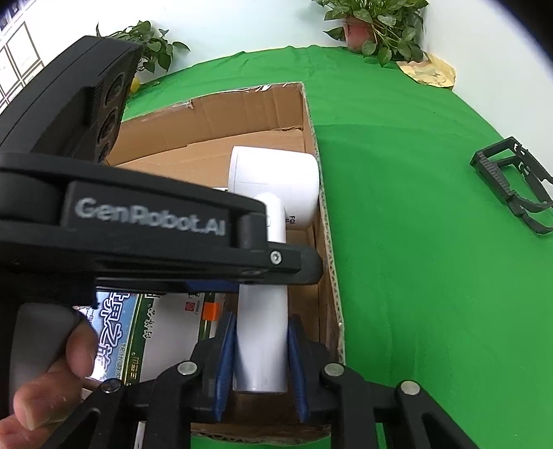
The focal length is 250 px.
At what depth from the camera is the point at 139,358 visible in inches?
5.19

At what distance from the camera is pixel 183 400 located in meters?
0.060

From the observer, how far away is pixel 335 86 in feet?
1.554

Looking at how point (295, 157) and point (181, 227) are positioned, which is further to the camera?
point (295, 157)

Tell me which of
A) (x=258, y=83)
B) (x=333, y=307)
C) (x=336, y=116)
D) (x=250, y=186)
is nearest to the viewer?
(x=333, y=307)

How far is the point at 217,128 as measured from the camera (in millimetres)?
336

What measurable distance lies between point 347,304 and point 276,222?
94mm

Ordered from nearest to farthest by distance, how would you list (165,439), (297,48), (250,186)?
(165,439), (250,186), (297,48)

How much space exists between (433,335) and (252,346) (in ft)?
0.486

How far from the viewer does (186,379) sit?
0.067 m

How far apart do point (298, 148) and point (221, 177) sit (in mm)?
100

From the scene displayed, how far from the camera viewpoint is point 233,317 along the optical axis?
11.0cm

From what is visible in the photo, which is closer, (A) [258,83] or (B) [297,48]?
(A) [258,83]

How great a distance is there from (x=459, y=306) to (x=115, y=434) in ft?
0.770

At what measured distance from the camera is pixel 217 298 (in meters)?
0.154

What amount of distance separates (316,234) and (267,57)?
81.2 cm

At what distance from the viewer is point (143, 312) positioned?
152 mm

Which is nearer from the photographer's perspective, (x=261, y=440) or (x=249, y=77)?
(x=261, y=440)

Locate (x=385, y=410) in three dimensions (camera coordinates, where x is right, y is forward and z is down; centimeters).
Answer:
(3.6, 5.9, 5.7)

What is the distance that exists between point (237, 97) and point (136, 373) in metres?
0.320

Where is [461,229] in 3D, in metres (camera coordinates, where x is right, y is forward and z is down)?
(0.193, 0.213, -0.001)

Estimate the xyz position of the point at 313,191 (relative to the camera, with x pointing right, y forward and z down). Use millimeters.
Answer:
(22, 149, -20)

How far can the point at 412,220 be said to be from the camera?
22.7 cm
